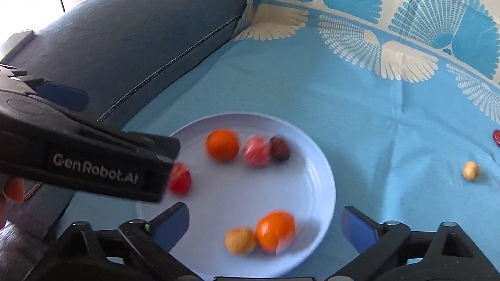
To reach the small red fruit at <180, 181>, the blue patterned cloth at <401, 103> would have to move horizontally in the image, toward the left.
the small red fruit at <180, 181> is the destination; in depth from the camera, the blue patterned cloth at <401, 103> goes closer
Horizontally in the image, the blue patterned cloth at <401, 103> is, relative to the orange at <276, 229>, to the right.
